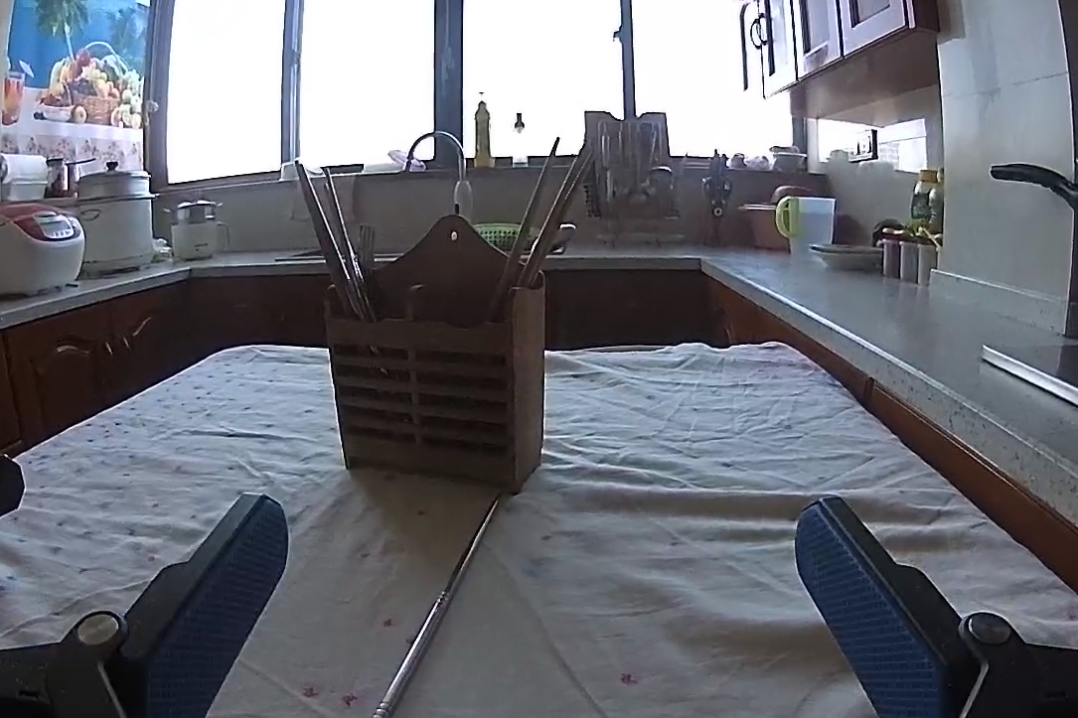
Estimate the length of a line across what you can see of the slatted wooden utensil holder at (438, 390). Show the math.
Real size ≈ 18.6 cm
Edges: (435, 224), (435, 474)
Apparent size = 474 - 224 = 250 px
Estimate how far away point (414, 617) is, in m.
0.269
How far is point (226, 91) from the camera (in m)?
2.198
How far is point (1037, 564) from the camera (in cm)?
24.7
